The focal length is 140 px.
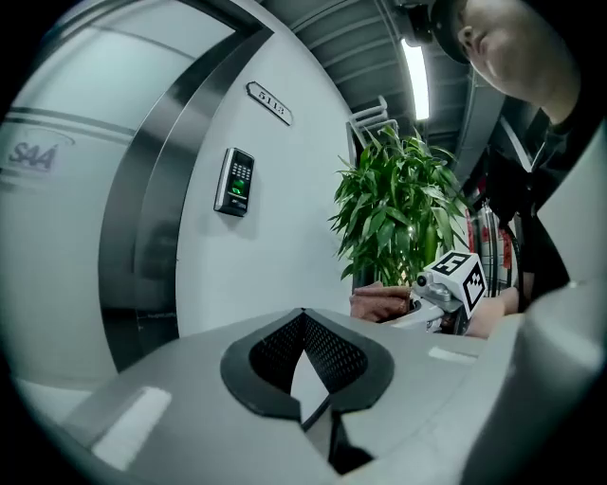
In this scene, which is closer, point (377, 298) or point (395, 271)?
point (377, 298)

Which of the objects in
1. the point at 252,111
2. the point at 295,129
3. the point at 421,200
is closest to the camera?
the point at 252,111

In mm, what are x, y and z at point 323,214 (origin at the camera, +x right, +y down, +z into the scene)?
(104, -138, 739)

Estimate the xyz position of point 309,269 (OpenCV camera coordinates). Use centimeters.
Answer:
(2.5, 12.7, 62.3)

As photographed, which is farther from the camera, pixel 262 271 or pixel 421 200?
pixel 421 200

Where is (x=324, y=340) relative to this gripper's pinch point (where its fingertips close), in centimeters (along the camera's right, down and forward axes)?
(0.5, 1.0, -3.0)

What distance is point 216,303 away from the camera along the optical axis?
0.310m

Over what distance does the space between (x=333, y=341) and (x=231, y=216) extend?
379 mm

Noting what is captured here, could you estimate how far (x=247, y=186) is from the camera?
362 mm

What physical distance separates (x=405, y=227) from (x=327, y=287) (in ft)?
1.599

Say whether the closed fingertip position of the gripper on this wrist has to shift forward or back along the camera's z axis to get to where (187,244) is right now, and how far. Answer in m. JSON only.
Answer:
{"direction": "forward", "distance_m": 0.160}

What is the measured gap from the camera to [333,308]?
0.791m

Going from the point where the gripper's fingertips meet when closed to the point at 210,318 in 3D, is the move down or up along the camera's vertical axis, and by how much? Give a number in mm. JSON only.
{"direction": "down", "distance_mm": 139}

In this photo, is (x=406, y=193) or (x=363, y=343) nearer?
(x=363, y=343)

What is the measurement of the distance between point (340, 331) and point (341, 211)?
0.620 metres

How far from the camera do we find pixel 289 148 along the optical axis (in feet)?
1.800

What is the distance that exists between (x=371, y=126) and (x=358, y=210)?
1.836 m

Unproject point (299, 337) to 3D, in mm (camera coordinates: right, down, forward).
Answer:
(-4, 74, 97)

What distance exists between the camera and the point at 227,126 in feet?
1.104

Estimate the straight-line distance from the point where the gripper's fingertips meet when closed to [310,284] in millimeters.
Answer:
536

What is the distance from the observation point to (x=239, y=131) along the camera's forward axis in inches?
14.54

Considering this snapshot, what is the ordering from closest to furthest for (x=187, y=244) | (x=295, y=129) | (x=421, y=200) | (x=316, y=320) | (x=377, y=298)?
(x=316, y=320) → (x=377, y=298) → (x=187, y=244) → (x=421, y=200) → (x=295, y=129)

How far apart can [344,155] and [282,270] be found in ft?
3.571

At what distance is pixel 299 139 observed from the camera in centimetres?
60.4

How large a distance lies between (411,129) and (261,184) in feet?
8.519

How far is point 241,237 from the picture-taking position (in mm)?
382

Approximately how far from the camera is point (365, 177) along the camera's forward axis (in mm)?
565
